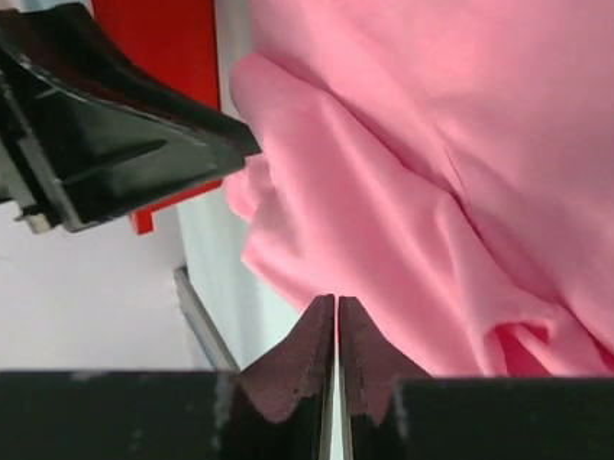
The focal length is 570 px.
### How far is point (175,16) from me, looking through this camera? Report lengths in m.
0.331 m

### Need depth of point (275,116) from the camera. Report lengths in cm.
25.0 cm

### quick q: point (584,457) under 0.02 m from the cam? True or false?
false

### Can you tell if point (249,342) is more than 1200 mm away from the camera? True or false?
false

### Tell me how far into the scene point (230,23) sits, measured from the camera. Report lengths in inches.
12.9 in

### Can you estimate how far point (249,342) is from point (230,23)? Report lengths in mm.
306 mm

